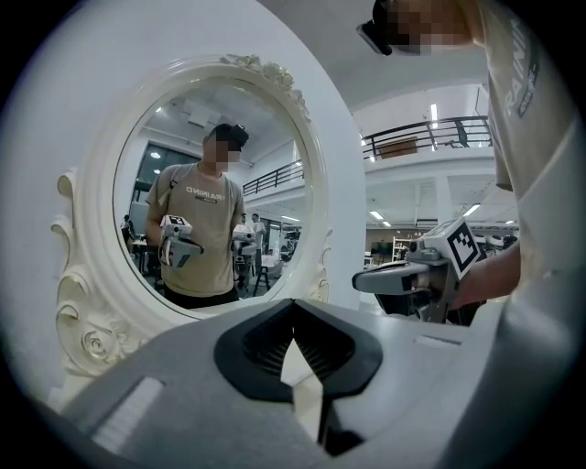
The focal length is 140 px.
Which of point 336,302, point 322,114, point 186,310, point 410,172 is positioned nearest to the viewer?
point 186,310

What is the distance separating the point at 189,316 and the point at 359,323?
263mm

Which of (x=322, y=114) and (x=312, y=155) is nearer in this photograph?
(x=312, y=155)

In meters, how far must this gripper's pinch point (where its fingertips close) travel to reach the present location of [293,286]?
0.247

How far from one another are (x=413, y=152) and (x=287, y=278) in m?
3.618

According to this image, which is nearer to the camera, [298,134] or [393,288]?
[393,288]

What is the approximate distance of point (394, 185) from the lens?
2528mm

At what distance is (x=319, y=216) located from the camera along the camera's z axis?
0.430 m

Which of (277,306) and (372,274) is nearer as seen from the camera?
(277,306)

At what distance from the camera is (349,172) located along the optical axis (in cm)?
69.5

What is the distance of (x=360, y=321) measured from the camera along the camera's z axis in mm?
65

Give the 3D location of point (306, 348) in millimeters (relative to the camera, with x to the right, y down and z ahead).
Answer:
(10, 88, 86)

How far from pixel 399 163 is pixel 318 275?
3030 millimetres

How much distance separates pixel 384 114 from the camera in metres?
2.565

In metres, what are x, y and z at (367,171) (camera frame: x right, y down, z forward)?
(1.632, -1.320, 2.692)

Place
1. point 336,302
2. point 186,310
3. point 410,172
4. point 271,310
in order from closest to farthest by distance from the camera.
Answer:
point 271,310, point 186,310, point 336,302, point 410,172

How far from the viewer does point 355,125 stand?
923mm

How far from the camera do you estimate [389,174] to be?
7.778ft

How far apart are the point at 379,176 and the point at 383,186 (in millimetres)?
294

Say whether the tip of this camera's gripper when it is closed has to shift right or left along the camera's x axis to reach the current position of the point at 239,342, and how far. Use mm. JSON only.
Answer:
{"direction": "left", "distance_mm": 31}

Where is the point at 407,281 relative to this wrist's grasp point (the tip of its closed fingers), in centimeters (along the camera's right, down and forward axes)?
(14.5, 1.3, 3.8)

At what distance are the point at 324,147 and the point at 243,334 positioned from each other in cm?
58.9

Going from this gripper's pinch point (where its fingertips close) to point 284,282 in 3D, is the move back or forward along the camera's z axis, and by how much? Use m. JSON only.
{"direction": "forward", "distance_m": 0.239}

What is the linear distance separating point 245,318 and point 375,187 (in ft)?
11.591

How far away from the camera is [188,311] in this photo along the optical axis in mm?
189

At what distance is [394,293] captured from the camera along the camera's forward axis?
0.154 metres

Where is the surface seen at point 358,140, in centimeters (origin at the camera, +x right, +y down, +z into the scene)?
(51.5, -72.1, 92.0)
